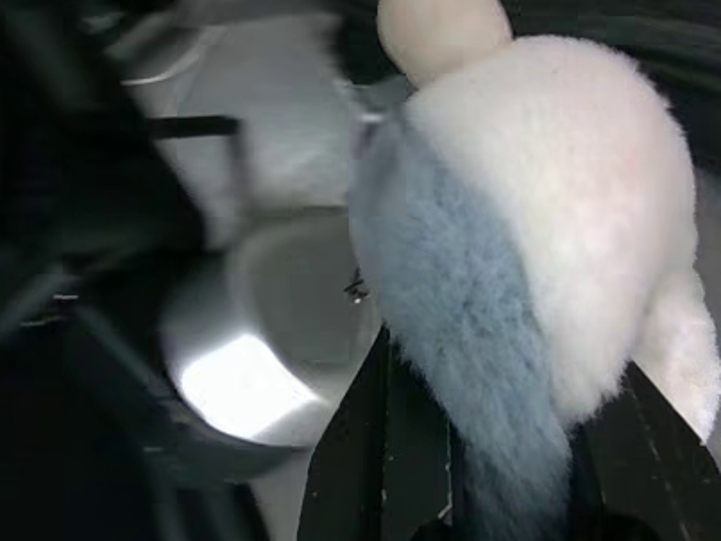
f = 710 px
The distance from the camera to the surface at (628, 464) is 63 mm.
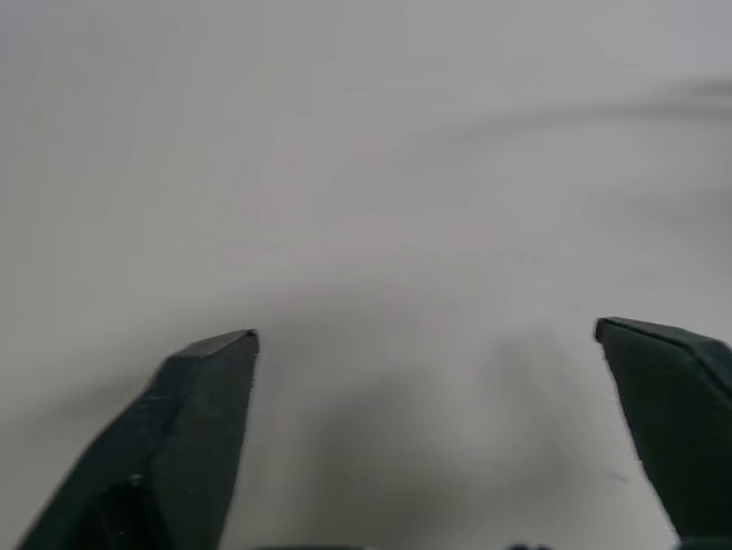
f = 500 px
The distance from the camera to the surface at (704, 404) is 68 mm.
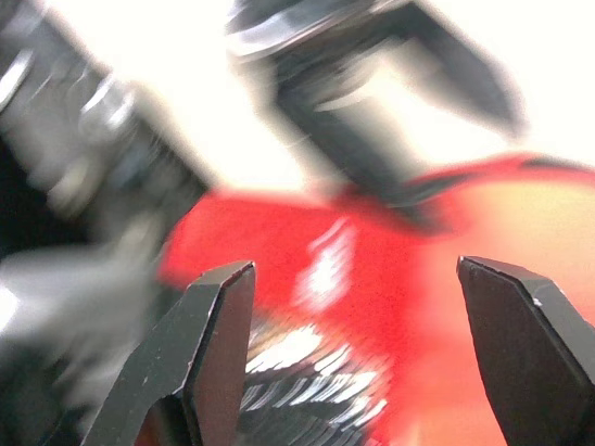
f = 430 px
The distance from the camera to the surface at (477, 341) is 95 mm.
